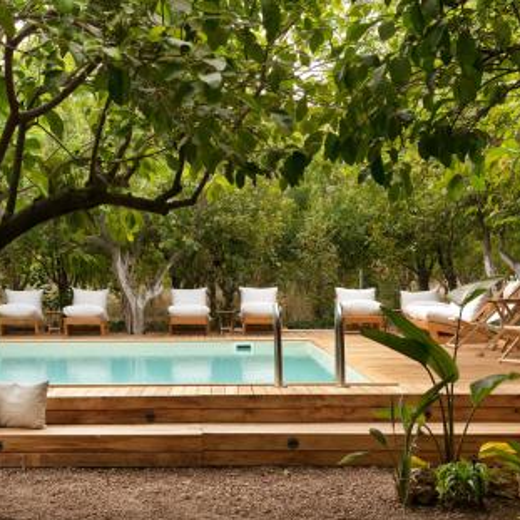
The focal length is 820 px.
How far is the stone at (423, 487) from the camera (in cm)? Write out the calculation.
Endpoints: (423, 468), (423, 506)
True span ≈ 22.3 cm
Span in pixels = 506 - 468 = 38 px
Depth = focal length * true span / span in pixels = 820 * 22.3 / 38 = 481.2 cm
